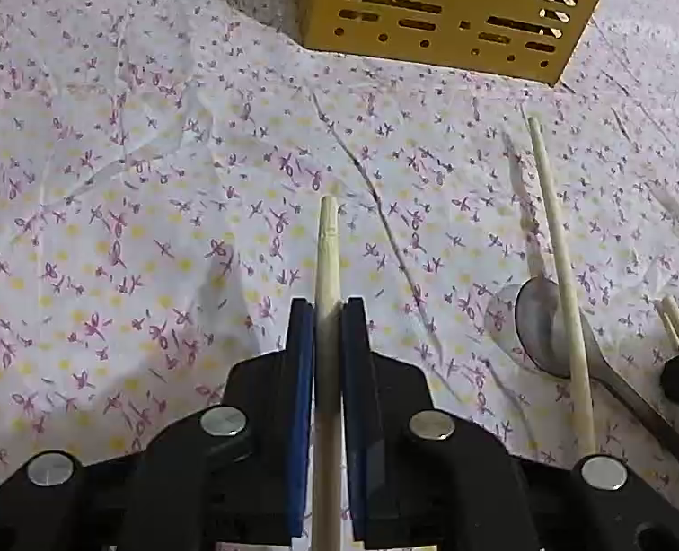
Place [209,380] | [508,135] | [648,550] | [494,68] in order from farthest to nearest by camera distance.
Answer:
[494,68]
[508,135]
[209,380]
[648,550]

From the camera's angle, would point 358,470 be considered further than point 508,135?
No

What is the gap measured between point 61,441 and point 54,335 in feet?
0.110

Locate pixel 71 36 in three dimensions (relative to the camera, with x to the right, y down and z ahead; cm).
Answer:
(-12.5, -10.7, 21.8)

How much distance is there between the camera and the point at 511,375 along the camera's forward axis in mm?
181

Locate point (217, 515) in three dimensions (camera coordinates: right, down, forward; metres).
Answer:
(-0.017, 0.035, 0.073)

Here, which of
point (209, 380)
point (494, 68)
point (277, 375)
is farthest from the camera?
point (494, 68)

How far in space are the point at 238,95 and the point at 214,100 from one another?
0.011m

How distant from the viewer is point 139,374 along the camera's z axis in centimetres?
15.3

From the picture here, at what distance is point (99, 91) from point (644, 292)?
24.7 centimetres

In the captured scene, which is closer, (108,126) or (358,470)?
(358,470)

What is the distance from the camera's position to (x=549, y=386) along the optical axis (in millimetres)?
181

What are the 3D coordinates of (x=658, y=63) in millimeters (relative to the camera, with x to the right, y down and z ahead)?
(244, -150, 347)

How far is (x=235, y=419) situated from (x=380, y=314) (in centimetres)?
10.3

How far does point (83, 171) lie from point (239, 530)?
0.152 m

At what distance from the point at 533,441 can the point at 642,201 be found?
15.0 centimetres

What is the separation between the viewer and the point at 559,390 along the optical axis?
7.14 inches

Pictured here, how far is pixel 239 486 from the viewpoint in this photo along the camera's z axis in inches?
3.04

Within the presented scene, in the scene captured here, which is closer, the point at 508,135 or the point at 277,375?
the point at 277,375

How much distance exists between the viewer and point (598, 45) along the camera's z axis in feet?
1.099

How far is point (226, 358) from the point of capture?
16.2 centimetres

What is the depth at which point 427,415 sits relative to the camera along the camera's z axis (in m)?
0.086

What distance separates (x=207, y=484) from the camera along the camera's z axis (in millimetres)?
74
